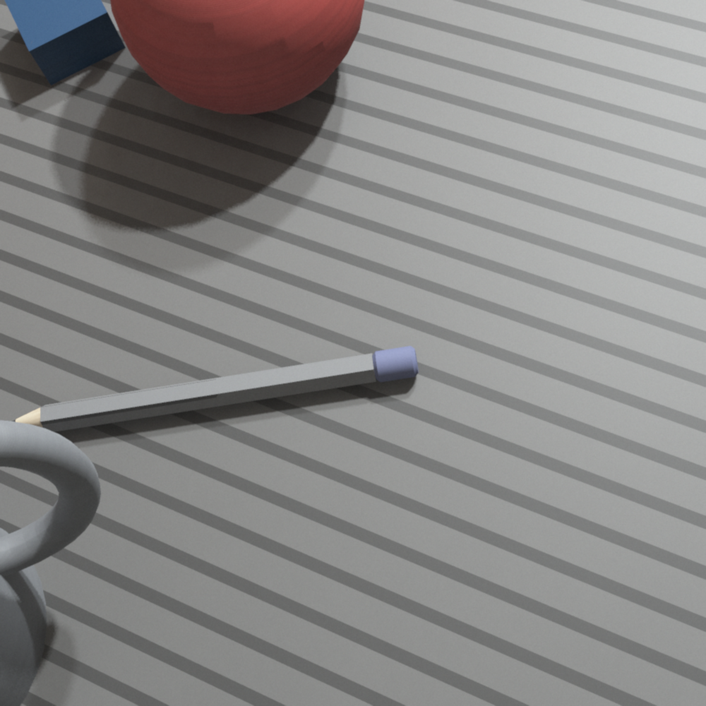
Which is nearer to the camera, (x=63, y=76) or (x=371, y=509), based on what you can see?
(x=371, y=509)

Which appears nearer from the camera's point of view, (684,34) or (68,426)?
(68,426)

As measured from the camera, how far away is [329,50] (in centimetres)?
33.3

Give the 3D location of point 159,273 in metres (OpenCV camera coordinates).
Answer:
(-0.059, -0.024, 0.351)

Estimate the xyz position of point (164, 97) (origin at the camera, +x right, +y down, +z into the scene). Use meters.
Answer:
(-0.062, -0.084, 0.377)

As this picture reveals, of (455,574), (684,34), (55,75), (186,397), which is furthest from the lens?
(55,75)

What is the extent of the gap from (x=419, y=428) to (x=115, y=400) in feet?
0.284

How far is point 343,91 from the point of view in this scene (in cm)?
36.8

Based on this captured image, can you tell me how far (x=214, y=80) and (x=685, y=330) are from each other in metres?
0.149

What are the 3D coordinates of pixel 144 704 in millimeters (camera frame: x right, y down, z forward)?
(-54, 92, 301)

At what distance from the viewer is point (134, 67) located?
1.260 feet

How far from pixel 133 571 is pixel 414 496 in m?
0.079

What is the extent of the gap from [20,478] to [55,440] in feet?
0.282

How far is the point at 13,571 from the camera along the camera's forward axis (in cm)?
29.2

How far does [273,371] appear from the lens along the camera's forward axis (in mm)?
324

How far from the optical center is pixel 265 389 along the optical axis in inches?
12.72

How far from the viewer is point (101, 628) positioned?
0.310 m

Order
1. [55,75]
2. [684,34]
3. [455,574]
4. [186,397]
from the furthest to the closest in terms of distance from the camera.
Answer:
[55,75]
[684,34]
[186,397]
[455,574]

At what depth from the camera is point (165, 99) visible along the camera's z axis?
0.377m

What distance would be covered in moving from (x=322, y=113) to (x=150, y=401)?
0.109 meters

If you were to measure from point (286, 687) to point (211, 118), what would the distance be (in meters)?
0.180

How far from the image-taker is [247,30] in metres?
0.315
